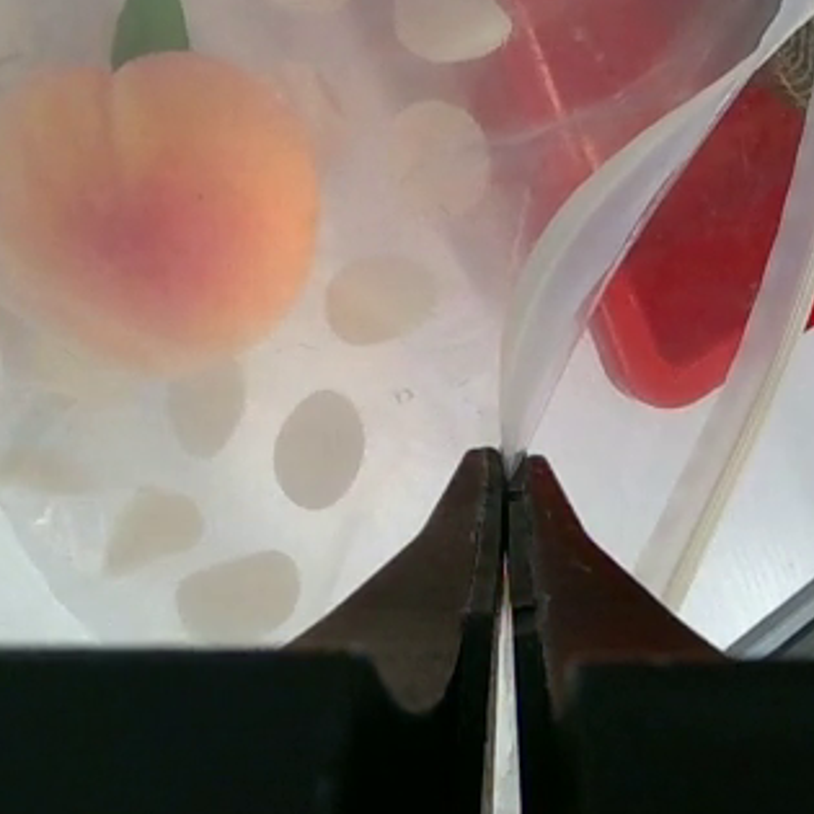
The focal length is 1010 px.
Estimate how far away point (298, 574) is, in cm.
33.9
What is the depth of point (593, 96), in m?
0.295
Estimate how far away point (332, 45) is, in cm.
30.1
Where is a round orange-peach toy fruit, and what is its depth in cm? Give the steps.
Pixel: (146, 205)
Edges: (129, 60), (180, 366)
Apparent span = sqrt((180 - 129)^2 + (366 - 60)^2) = 310 px
True span: about 9.2 cm
Distance from the camera = focal length * true span / apparent span = 1010 * 9.2 / 310 = 30.0 cm
